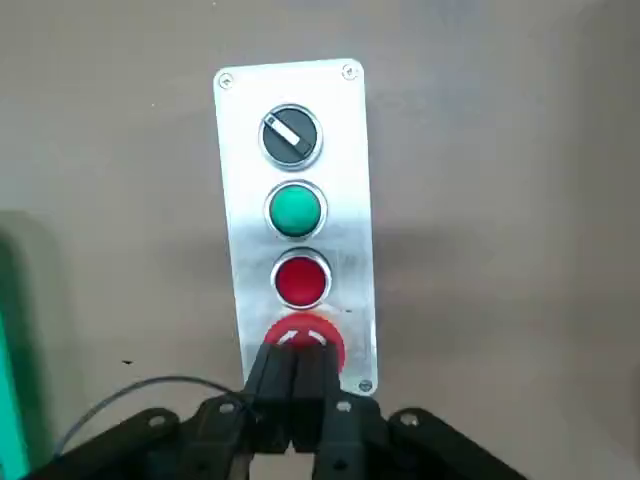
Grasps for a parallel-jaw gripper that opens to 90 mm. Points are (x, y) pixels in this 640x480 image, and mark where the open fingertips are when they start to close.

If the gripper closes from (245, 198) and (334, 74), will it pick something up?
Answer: Yes

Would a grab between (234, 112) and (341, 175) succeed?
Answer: Yes

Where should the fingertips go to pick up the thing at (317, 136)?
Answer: [[241, 166], [340, 111]]

